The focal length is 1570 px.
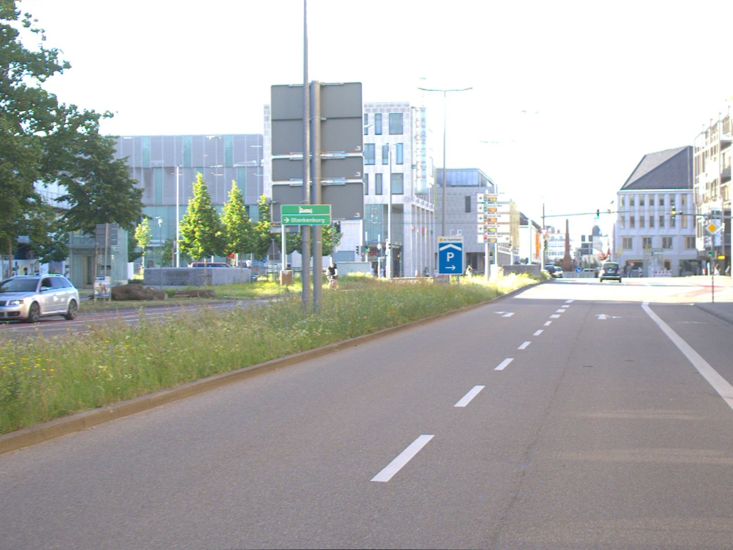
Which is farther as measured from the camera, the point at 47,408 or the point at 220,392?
the point at 220,392

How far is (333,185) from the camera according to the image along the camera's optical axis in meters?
33.4

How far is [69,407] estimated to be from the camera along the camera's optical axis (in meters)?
13.8

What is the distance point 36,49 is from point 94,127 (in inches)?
166

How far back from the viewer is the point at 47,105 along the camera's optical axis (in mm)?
74442

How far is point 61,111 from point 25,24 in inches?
170

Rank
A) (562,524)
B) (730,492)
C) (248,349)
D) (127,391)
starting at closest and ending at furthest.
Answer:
(562,524), (730,492), (127,391), (248,349)

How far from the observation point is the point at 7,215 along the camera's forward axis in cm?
5838

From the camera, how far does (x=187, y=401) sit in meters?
16.3

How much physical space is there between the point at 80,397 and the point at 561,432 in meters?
4.43

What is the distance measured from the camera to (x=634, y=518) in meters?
9.58

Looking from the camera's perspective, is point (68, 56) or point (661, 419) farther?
point (68, 56)

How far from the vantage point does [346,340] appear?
26878mm

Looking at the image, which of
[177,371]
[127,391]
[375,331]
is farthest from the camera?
[375,331]

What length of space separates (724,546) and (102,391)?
7631 mm

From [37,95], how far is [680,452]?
5543cm

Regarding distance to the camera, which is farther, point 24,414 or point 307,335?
point 307,335

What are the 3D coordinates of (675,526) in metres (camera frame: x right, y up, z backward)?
(1.82, -1.48, -9.31)

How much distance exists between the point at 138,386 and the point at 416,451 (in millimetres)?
4006

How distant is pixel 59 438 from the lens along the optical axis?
12794 millimetres

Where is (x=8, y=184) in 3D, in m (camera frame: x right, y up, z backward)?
(-13.22, 3.31, -57.80)

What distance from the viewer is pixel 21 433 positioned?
1228 cm

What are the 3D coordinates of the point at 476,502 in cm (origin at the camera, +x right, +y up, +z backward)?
(70, -144, -1003)
